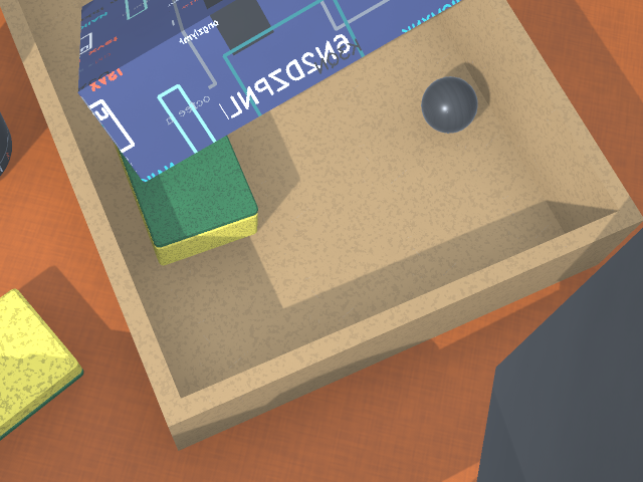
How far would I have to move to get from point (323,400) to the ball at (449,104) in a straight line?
Best guess: 21.1cm.

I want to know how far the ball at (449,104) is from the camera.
58.3cm or so.

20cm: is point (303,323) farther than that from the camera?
Yes.

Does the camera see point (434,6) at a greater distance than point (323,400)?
No.

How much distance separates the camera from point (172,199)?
53.9cm from the camera.

